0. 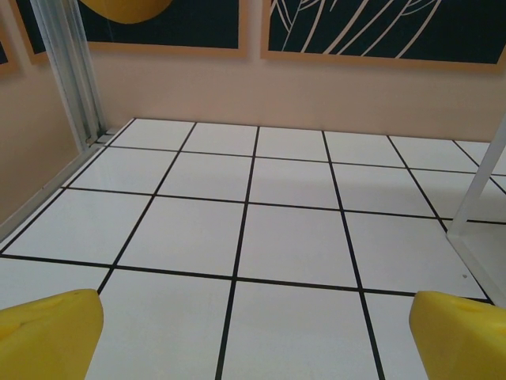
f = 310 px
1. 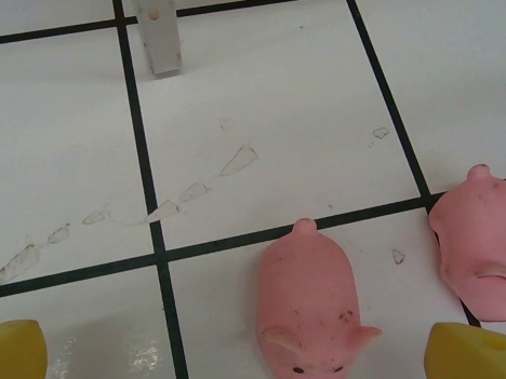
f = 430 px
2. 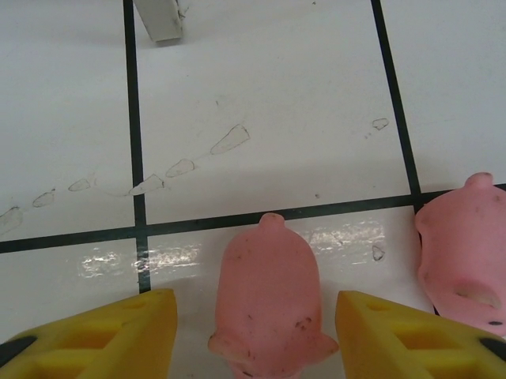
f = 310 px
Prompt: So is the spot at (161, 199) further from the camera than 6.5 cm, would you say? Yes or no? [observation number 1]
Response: Yes.

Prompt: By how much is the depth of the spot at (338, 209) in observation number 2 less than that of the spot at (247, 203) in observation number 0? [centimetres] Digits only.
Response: 22

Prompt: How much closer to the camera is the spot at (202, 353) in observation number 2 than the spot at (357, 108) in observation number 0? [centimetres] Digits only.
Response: 36

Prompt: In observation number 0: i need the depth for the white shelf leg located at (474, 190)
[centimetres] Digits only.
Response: 27

